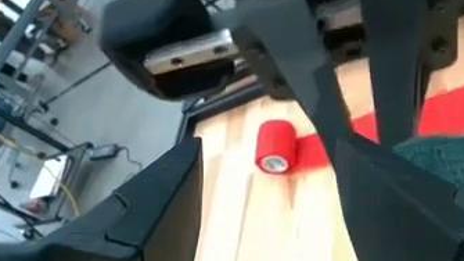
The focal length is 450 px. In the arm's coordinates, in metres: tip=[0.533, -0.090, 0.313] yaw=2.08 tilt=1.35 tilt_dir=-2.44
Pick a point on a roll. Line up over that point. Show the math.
Roll: at (276, 138)
Where the gripper would land: below the image
Offset right in the image ≈ -0.152 m
Offset up in the image ≈ 0.306 m
Image right, in the arm's axes = (cos(yaw), sin(yaw)) = (cos(2.08), sin(2.08)) = (-0.487, 0.873)
Image up, in the arm's axes = (-sin(yaw), cos(yaw)) = (-0.873, -0.487)
Move = offset right × image right + offset up × image up = -0.152 × (-0.487, 0.873) + 0.306 × (-0.873, -0.487) = (-0.193, -0.282) m
Goal = tip + move = (0.533, -0.090) + (-0.193, -0.282) = (0.340, -0.372) m
Length of the move = √((-0.193)² + (-0.282)²) = 0.342 m
Lined up to begin with (within 0.02 m)? 0.342 ≥ 0.02, so no
